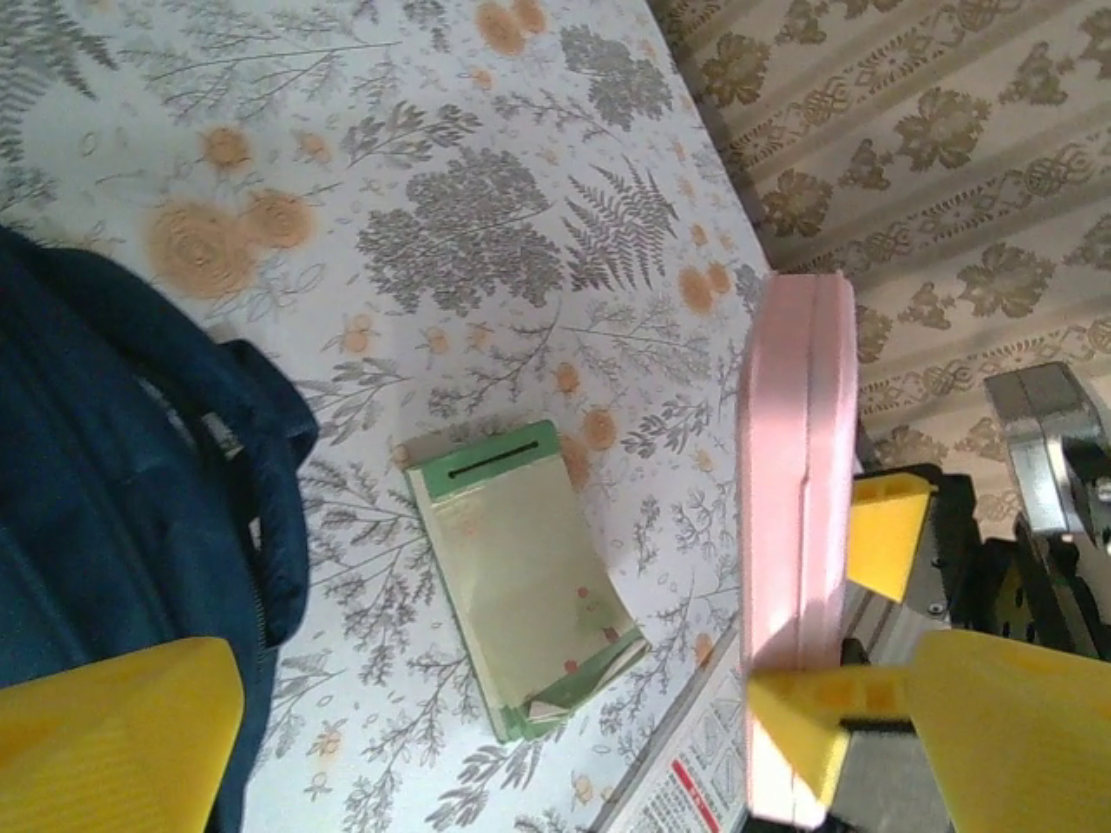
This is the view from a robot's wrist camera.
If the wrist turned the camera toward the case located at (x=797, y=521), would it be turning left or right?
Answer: Right
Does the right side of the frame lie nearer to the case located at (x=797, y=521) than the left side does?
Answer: Yes
